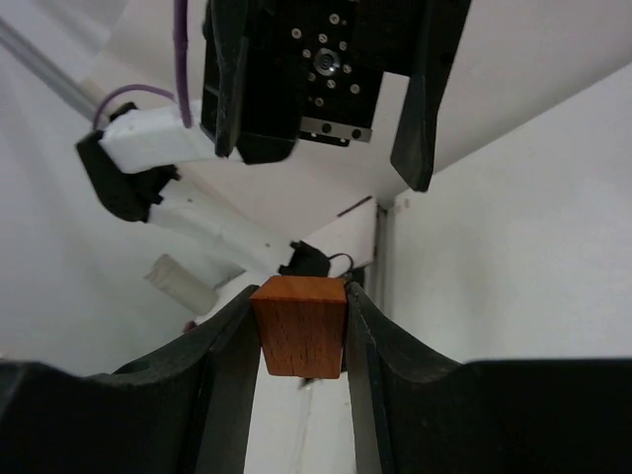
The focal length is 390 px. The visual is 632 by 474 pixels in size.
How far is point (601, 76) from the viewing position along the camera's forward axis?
589 millimetres

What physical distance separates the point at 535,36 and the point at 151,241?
38.51 inches

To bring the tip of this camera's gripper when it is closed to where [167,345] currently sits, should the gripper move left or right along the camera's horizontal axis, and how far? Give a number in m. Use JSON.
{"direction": "left", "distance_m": 0.029}

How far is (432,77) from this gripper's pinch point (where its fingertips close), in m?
0.133

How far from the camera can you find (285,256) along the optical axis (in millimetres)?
545

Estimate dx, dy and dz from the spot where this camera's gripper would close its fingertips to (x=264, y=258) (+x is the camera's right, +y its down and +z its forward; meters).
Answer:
(-0.068, 0.006, 0.385)

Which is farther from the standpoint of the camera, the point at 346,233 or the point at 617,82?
the point at 346,233

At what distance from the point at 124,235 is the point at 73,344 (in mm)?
678

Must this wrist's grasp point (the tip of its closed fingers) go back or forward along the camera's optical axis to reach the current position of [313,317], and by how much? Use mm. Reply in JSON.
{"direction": "back", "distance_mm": 25}

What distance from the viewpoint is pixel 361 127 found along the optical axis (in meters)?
0.254

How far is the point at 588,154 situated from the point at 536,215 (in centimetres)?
10.6

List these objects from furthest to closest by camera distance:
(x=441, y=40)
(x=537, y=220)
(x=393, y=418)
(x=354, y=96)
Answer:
(x=537, y=220), (x=354, y=96), (x=441, y=40), (x=393, y=418)

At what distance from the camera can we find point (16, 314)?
4.488 ft

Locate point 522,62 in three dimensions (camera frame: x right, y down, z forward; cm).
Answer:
(31.7, -27.4, 59.7)

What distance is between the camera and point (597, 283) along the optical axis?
38.1 cm

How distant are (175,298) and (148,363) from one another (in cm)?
101.8

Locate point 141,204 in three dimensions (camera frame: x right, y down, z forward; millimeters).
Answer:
(-226, -45, 498)

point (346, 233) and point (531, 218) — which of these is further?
point (346, 233)

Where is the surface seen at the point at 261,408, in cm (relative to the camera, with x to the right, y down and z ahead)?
(-9.2, 27.2, 62.8)

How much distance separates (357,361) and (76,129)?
39.77 inches

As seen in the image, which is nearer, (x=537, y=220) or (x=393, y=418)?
(x=393, y=418)

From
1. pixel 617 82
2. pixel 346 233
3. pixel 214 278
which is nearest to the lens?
pixel 617 82

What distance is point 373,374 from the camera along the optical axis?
0.070 m

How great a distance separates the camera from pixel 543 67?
0.597 metres

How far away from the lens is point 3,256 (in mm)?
1199

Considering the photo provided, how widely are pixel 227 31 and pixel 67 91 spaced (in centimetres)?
69.0

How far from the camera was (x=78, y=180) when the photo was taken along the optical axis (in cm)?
98.0
